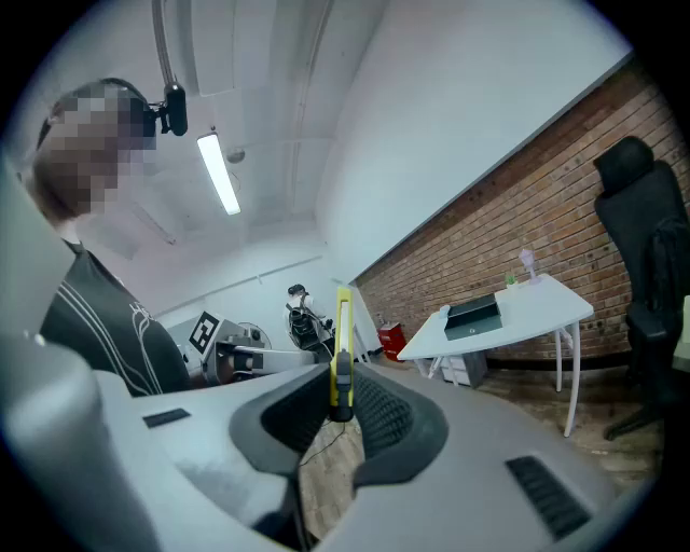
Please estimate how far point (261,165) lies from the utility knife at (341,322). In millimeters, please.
2447 mm
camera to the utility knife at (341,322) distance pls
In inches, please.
4.8 in
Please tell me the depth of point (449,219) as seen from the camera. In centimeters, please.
110.4 cm
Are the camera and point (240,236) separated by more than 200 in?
No
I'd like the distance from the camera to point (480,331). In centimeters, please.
50.8 cm
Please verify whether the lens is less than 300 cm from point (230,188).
Yes
